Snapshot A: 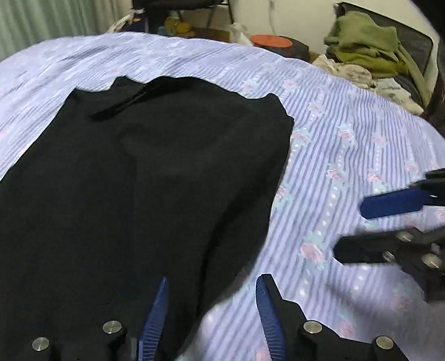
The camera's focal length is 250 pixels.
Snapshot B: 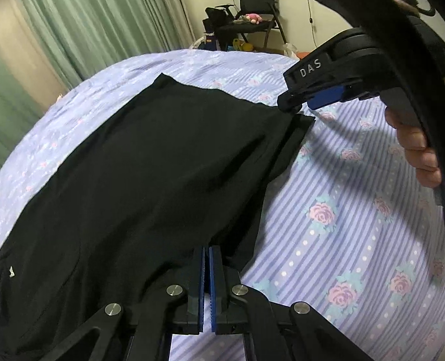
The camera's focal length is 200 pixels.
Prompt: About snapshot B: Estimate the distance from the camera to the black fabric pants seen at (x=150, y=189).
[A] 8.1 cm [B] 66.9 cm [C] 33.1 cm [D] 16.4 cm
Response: [D]

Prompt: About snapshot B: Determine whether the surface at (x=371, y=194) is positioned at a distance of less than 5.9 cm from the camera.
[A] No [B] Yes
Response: [A]

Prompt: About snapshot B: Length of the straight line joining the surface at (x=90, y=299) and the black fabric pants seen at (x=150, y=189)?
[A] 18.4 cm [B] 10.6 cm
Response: [B]

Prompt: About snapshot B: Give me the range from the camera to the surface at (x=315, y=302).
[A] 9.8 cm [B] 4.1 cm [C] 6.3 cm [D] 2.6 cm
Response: [A]

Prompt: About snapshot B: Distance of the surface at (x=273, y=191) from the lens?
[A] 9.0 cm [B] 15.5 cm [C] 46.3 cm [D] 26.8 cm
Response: [B]

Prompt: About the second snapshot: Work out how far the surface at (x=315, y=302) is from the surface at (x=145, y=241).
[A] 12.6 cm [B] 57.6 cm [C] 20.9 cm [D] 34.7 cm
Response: [A]

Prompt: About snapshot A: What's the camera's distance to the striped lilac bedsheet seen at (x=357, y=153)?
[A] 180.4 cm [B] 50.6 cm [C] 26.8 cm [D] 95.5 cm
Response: [C]

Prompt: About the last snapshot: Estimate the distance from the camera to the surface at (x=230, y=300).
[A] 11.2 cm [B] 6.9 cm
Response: [B]

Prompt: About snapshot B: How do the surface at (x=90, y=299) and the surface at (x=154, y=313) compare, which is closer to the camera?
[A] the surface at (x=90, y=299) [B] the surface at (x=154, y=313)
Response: [B]

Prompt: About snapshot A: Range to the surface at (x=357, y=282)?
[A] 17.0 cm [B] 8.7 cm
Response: [A]

